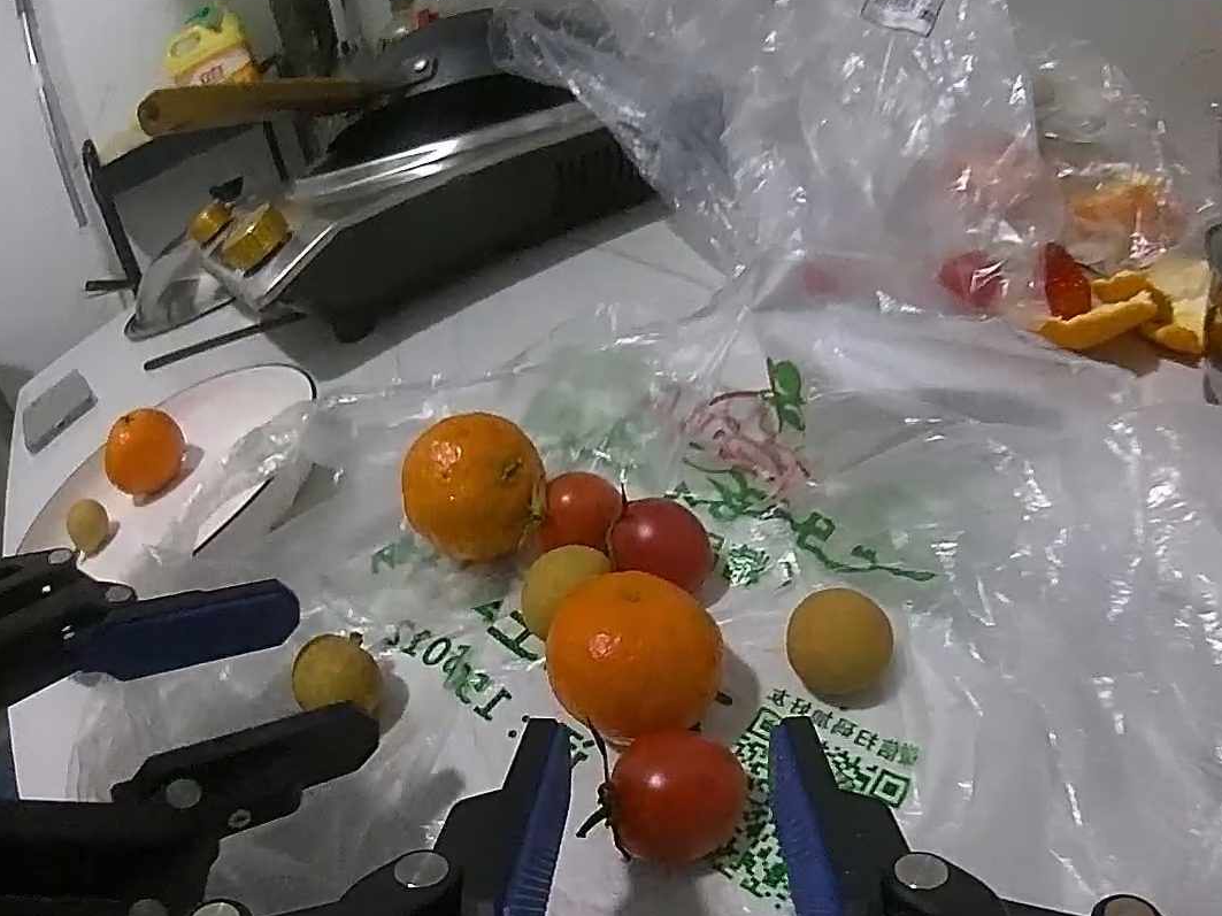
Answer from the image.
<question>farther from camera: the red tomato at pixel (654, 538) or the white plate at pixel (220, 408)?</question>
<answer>white plate</answer>
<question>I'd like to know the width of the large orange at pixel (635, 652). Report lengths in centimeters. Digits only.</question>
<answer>3.9</answer>
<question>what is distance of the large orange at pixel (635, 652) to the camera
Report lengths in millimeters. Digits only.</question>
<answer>145</answer>
